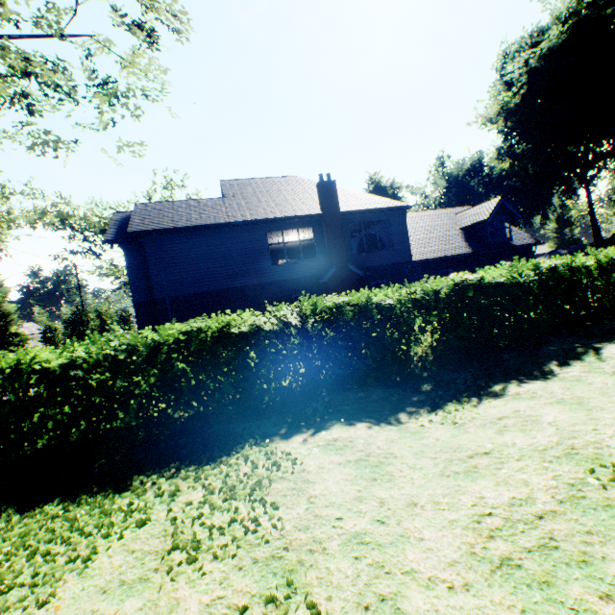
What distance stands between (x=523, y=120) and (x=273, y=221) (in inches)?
1603

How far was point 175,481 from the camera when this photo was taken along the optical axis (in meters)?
4.73

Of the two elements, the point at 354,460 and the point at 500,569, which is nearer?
the point at 500,569

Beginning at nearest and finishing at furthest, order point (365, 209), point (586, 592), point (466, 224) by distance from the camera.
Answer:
point (586, 592), point (365, 209), point (466, 224)

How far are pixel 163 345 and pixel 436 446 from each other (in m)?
5.78

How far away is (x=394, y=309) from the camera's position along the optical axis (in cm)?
812

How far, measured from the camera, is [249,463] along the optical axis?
4.95 m

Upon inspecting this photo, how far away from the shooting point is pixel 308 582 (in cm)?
265

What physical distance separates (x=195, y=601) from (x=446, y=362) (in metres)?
7.88

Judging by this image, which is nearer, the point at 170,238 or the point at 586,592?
the point at 586,592

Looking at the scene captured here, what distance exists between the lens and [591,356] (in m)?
7.38

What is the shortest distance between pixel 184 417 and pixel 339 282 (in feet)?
38.8

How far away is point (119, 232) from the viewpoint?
15.8 m

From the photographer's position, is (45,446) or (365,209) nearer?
(45,446)

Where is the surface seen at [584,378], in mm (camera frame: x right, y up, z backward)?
(5945, -1515, -6594)

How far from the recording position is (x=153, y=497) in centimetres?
448

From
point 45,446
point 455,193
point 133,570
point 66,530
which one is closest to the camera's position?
point 133,570

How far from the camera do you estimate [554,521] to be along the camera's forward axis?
10.4ft

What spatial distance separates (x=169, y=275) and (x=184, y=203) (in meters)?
5.11

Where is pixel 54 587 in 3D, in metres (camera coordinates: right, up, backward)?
(-2.60, -2.88, -3.16)

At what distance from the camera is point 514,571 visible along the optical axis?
2.69m

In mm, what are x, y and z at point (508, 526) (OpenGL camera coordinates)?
(2074, -2252, -3168)

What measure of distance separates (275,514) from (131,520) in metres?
2.00
